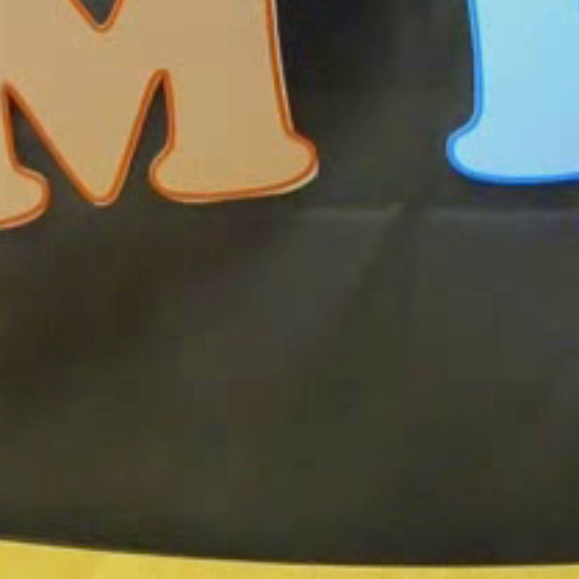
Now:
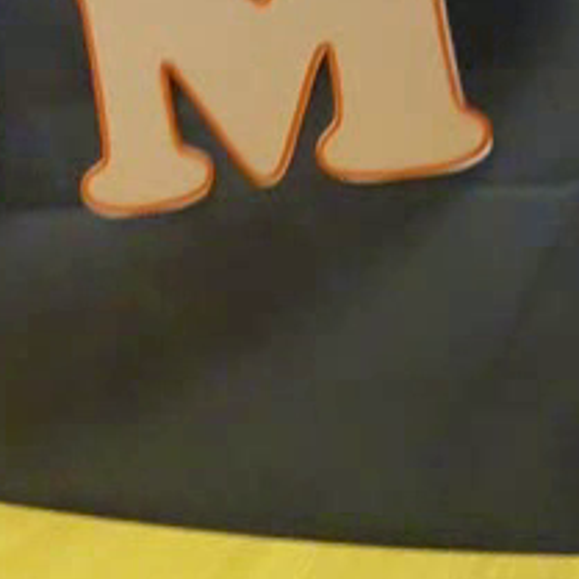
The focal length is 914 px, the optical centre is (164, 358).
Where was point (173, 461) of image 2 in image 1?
[4, 474]
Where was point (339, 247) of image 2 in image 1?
[169, 267]
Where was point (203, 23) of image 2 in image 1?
[44, 47]
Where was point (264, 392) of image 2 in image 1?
[92, 406]
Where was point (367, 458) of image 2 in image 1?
[192, 471]
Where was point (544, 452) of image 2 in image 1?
[365, 465]
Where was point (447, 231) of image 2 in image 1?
[272, 251]
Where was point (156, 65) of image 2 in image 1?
out of view
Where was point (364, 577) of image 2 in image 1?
out of view
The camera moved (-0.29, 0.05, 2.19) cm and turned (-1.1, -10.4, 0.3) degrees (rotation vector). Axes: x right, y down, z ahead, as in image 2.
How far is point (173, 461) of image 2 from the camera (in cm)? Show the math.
Same point in image 1: (4, 474)
Lens distortion: too large to triangulate
Depth by eye ≈ 80.4 cm
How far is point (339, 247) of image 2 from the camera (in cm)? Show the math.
Same point in image 1: (169, 267)
Lens distortion: too large to triangulate
Depth by eye ≈ 69.7 cm
